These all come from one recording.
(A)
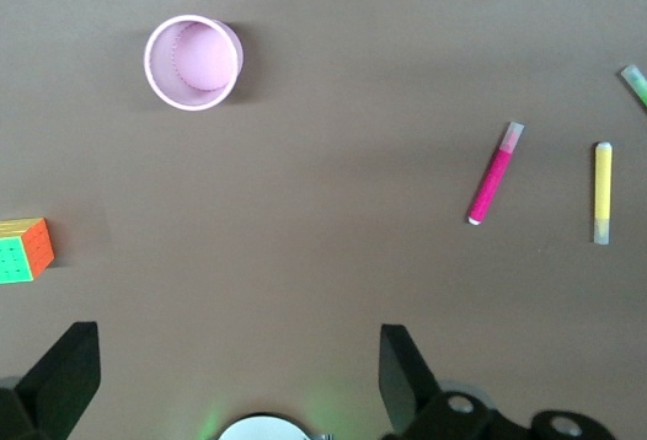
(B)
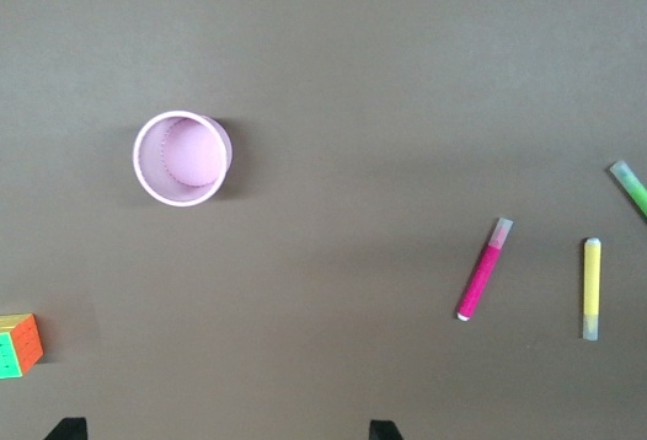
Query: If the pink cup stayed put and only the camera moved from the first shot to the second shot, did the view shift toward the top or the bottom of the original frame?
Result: the top
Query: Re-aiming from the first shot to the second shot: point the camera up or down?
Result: up
